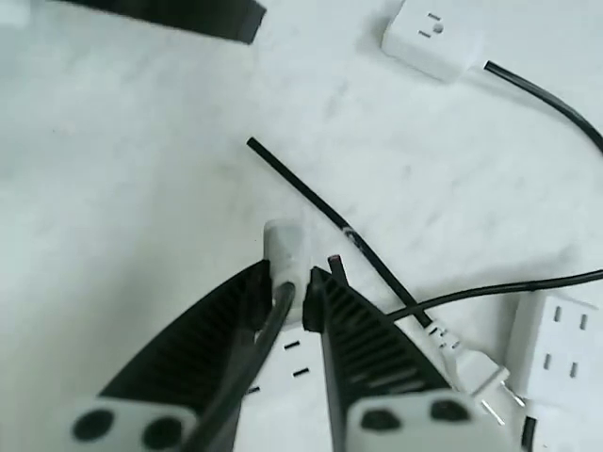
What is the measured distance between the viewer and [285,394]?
0.206 meters

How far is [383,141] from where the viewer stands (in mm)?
243

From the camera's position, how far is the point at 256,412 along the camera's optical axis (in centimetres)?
20.3

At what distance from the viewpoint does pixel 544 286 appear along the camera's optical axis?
0.221 meters

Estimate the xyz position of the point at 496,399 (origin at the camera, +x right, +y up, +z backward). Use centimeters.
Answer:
(9.1, -8.6, -21.1)

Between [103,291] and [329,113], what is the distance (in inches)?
6.06

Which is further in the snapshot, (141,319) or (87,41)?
(87,41)

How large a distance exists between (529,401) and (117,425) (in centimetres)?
19.5

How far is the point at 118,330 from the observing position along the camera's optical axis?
0.209m

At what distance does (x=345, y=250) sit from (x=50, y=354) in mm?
152

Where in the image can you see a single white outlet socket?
[432, 39]

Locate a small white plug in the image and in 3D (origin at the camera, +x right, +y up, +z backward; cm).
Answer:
(281,245), at (-1.0, -0.6, -13.6)

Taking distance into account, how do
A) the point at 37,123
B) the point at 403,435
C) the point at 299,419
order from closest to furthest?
the point at 403,435, the point at 299,419, the point at 37,123

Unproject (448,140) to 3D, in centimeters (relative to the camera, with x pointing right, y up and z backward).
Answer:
(7.9, 4.9, -24.4)

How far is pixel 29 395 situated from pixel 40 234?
7.8cm

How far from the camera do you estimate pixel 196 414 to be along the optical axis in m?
0.076

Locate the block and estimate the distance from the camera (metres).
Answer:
[556, 351], 0.200 metres

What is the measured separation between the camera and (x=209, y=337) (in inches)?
3.92

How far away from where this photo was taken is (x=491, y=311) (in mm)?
223

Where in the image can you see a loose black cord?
(368, 254)

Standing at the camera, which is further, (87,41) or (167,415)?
(87,41)
